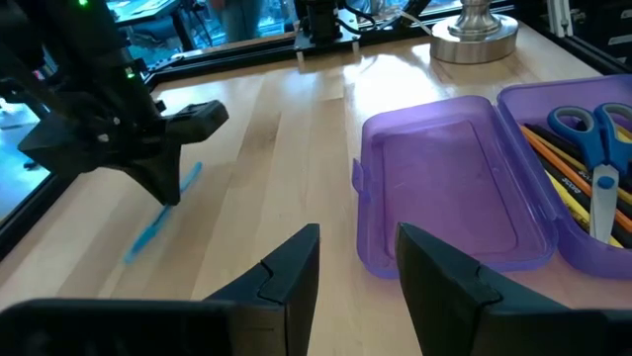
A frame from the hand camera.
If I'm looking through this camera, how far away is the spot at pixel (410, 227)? Maybe 10.0 cm.
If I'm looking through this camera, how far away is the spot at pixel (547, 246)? Maybe 22.6 cm.
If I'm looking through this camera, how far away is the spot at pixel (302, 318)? Maybe 7.5 cm.
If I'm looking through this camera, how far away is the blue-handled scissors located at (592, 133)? Maybe 28.5 cm.
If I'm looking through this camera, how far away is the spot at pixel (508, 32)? Maybe 46.5 cm.
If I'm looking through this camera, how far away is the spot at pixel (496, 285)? Maybe 6.3 cm.
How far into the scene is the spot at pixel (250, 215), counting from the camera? Around 32.7 cm.
